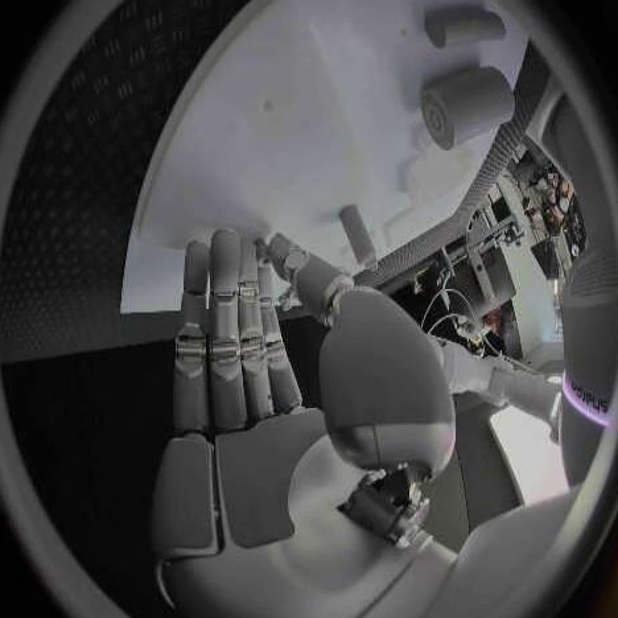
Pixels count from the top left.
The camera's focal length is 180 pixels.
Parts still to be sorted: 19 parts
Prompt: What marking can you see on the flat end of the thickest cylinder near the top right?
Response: Concentric circles

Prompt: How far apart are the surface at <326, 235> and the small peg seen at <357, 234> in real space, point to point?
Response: About 4.5 cm

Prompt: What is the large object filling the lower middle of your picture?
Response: It is a grey robotic hand.

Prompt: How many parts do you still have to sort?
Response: I still have 19 parts to sort.

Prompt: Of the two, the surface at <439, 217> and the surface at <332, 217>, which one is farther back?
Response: The surface at <439, 217>

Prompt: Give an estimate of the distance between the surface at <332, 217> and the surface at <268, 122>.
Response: About 9.1 cm

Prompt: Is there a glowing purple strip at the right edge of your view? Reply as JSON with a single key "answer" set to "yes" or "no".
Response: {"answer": "yes"}

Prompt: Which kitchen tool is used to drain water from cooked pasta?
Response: A colander

